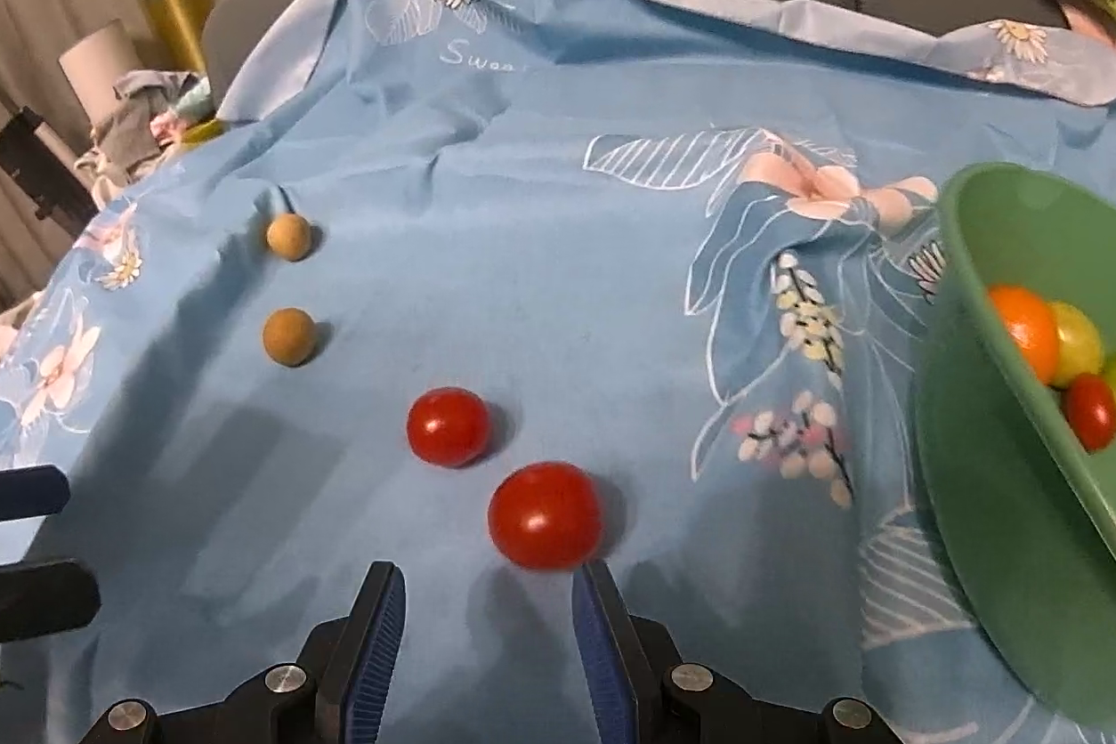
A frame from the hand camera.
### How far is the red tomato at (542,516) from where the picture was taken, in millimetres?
141 mm

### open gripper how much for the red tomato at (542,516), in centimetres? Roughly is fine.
3 cm

